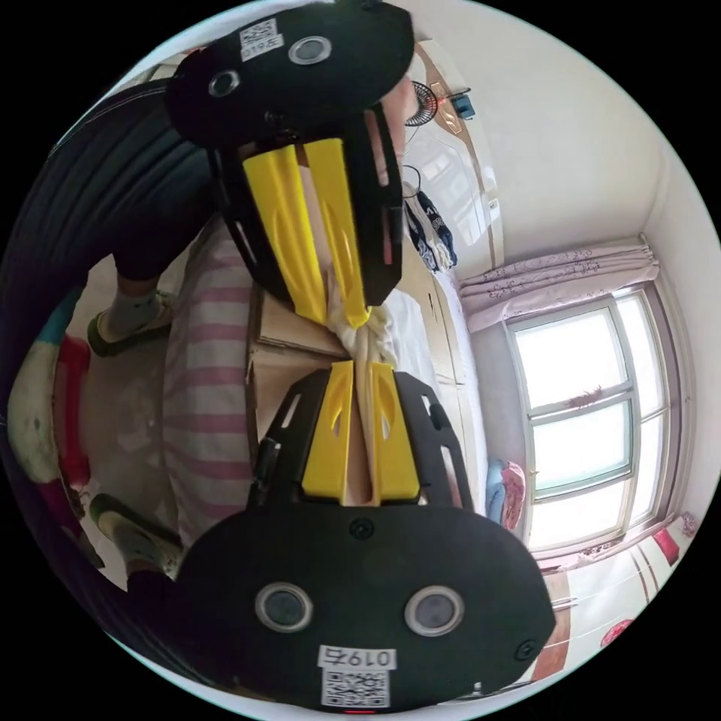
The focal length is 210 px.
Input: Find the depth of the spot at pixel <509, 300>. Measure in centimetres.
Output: 210 cm
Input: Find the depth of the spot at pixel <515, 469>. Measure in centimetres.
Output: 167 cm
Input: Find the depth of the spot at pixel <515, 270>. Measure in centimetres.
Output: 206 cm
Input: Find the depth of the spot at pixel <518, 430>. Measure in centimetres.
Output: 209 cm
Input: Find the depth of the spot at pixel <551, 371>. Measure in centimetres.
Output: 212 cm
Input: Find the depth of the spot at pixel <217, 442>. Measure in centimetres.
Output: 17 cm
